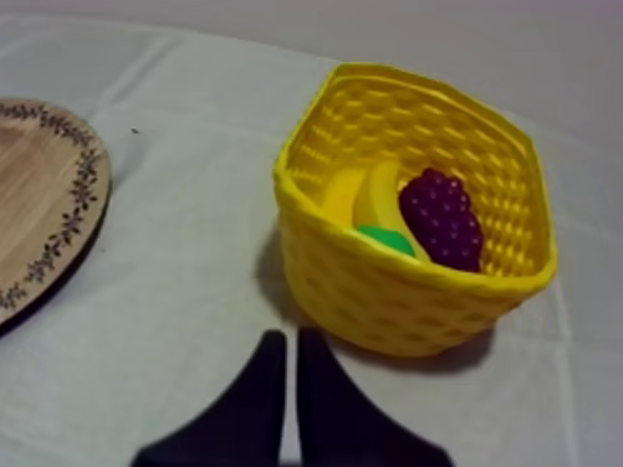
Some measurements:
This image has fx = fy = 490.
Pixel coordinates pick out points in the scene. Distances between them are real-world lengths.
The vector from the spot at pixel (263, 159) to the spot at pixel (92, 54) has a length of 28.5 cm.
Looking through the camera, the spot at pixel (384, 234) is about 33.8 cm away.
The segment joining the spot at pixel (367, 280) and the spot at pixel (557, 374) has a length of 19.8 cm.
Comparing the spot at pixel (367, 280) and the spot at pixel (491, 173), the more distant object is the spot at pixel (491, 173).
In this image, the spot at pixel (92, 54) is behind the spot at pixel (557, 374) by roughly 19.2 cm.
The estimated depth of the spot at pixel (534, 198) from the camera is 33.2 cm.
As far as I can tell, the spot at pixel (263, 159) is 43.5 cm from the camera.
